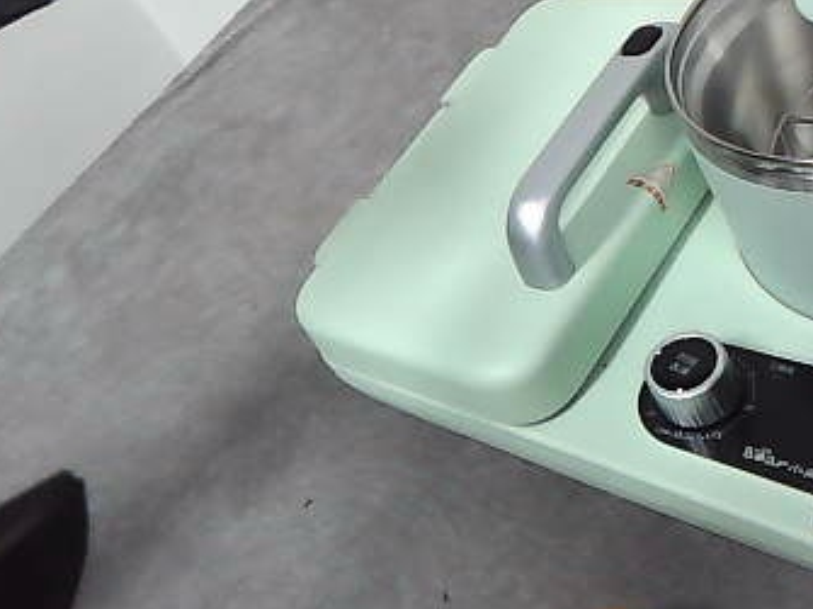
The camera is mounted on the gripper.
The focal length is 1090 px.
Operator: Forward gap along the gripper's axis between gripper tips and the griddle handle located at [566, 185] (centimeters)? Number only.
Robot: 33.0
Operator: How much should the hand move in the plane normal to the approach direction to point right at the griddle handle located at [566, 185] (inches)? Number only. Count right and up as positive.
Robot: [+1.9, -2.8]
